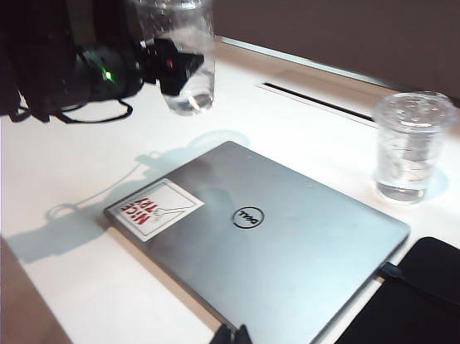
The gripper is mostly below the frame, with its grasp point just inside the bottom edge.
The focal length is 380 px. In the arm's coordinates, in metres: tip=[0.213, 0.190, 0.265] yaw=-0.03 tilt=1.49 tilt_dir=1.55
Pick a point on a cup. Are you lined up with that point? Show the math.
Cup: pixel (202, 82)
Spot straight below the gripper: below the image
Error right in the image ≈ -0.090 m
Error up in the image ≈ 0.414 m
Image right, in the arm's axes = (cos(yaw), sin(yaw)) = (cos(-0.03), sin(-0.03)) = (1.000, -0.030)
Image up, in the arm's axes = (-sin(yaw), cos(yaw)) = (0.030, 1.000)
Move = error right × image right + error up × image up = -0.090 × (1.000, -0.030) + 0.414 × (0.030, 1.000) = (-0.078, 0.417) m
Target = tip + move = (0.213, 0.190) + (-0.078, 0.417) = (0.135, 0.607) m
Distance to move = √((-0.078)² + 0.417²) = 0.424 m
Lined up (within 0.02 m)? 0.424 ≥ 0.02, so no
